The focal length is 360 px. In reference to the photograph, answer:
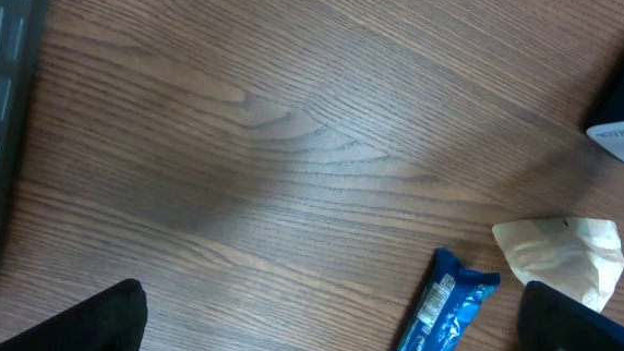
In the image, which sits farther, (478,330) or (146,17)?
(478,330)

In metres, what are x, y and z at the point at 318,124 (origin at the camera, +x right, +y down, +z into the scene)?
(0.006, -0.042, 0.298)

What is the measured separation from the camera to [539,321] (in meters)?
0.075

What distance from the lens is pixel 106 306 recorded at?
0.256ft

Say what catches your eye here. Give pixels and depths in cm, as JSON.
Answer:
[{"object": "bar", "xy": [446, 316], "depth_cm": 30.6}]

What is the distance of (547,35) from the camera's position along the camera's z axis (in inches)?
12.62

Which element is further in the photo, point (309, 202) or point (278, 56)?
point (309, 202)

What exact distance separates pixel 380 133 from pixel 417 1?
0.116m

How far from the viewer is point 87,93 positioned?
0.875 ft

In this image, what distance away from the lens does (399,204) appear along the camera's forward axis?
32.0 centimetres

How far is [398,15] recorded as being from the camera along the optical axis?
0.296 metres

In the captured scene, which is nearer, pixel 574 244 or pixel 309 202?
pixel 309 202

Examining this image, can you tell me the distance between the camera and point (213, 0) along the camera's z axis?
272 mm

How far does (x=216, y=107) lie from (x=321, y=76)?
0.288 ft

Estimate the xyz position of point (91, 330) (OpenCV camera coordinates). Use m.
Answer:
(-0.046, 0.032, 0.075)

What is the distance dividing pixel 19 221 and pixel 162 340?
0.142 metres

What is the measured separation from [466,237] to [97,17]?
0.358 meters

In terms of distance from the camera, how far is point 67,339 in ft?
0.231
